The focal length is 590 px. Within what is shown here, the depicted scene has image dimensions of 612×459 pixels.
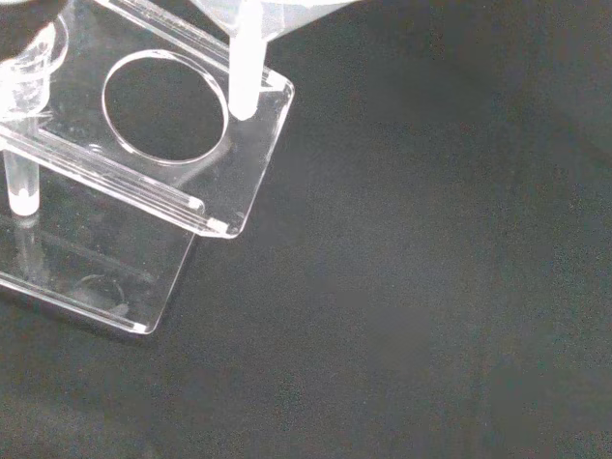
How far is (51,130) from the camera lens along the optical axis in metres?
0.207

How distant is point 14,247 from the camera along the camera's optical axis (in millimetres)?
350

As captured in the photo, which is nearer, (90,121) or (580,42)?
(90,121)

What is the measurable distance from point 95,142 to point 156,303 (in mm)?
180

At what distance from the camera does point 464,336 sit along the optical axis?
454mm

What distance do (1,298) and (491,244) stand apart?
0.362 metres

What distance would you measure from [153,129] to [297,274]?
0.215m

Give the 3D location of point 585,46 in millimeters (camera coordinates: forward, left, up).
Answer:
(620, -291, 191)

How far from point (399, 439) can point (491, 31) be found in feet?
1.278

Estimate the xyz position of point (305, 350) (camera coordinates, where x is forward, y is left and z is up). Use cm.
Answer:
(40.2, 0.1, -8.2)

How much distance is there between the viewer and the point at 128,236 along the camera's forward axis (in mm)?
377

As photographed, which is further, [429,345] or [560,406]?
[560,406]

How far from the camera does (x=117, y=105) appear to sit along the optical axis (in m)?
0.217

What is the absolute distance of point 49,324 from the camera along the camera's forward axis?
1.138 ft

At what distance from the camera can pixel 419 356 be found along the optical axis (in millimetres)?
434

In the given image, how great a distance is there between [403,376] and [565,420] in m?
0.147

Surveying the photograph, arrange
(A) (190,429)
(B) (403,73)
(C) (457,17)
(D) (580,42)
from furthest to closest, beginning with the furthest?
(D) (580,42), (C) (457,17), (B) (403,73), (A) (190,429)

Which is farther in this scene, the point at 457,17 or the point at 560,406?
the point at 457,17

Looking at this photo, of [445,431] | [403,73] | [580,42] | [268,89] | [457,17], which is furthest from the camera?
[580,42]

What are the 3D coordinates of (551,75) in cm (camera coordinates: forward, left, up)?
(58.6, -24.1, 15.1)

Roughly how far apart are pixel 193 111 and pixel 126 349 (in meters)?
0.189

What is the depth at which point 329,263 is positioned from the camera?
42.9cm

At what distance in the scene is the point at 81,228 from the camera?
368 mm
